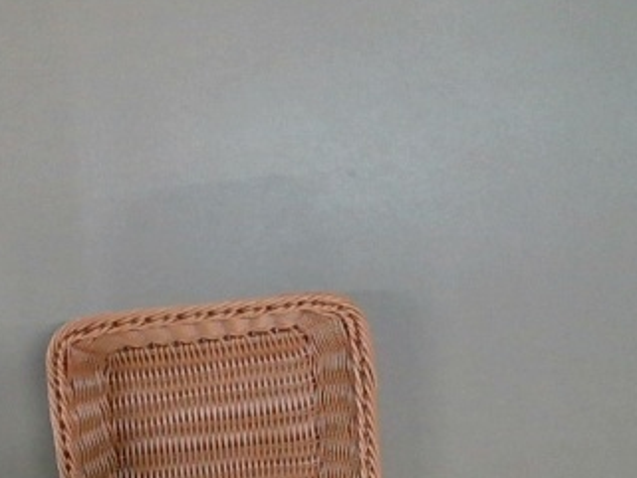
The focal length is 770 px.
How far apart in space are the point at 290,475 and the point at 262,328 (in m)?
0.128

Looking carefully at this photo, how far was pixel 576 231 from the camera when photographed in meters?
0.656

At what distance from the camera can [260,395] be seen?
0.617 metres

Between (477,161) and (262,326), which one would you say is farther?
(477,161)

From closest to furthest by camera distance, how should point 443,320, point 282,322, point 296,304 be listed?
point 296,304 → point 282,322 → point 443,320

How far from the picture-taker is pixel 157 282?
611mm

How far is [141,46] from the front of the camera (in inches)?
23.99

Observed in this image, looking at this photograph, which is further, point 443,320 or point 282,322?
point 443,320

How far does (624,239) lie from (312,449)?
305 mm

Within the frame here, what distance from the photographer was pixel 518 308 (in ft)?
2.136

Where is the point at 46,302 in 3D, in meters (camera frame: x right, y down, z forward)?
(-0.220, 0.051, 0.600)

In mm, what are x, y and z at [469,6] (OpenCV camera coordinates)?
(115, -179, 643)

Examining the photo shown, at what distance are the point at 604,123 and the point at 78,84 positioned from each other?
16.49 inches

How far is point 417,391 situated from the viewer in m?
0.640

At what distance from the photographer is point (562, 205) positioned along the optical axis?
65.5 cm

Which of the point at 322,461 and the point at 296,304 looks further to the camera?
the point at 322,461

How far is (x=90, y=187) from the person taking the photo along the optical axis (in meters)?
0.604

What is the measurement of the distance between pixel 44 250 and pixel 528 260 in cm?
39.2

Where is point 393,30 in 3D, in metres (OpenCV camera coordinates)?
(0.057, -0.161, 0.635)

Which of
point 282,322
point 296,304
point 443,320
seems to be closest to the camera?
point 296,304

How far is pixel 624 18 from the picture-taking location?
65.9 cm

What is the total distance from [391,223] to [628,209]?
191 millimetres

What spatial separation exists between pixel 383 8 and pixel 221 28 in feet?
0.420
